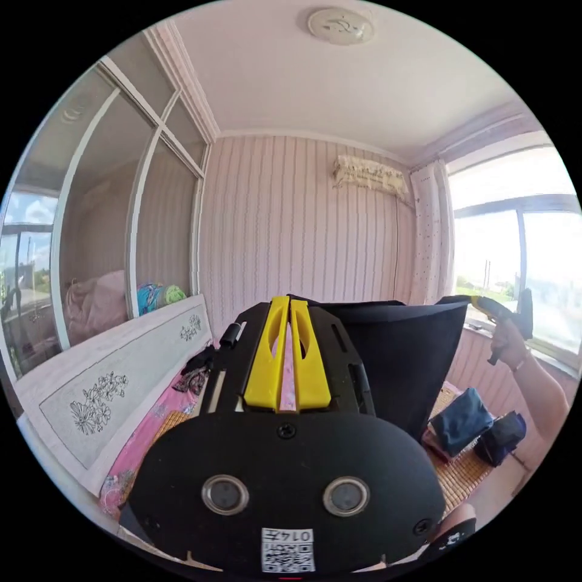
The point at (253, 186) lies at roughly 168 centimeters from the camera.
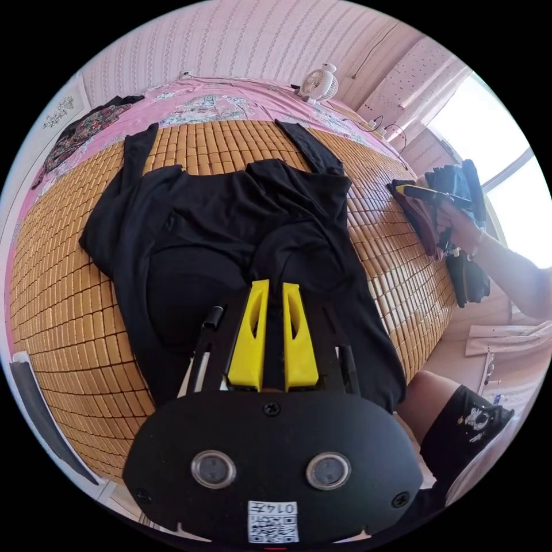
The point at (342, 311) lies at roughly 23 centimeters from the camera.
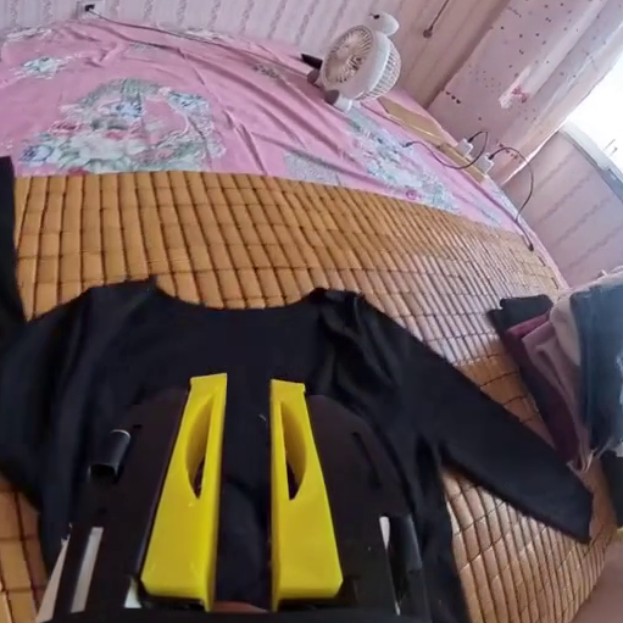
The point at (246, 68) lies at roughly 84 centimeters from the camera.
